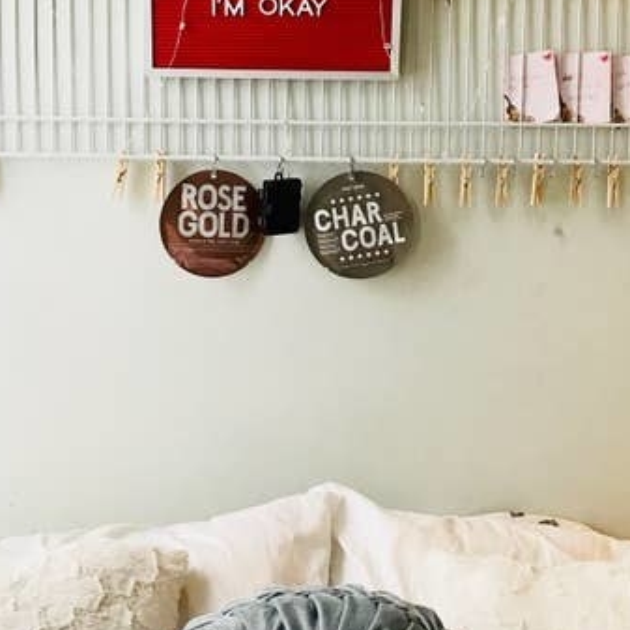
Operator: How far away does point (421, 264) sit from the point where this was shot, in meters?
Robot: 2.474 meters
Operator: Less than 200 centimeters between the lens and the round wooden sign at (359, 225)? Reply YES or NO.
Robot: NO
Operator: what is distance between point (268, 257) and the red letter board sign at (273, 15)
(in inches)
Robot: 12.6 inches
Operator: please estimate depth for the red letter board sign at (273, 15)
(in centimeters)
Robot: 240.4 centimeters
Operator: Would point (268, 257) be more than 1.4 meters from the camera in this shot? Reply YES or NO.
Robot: YES
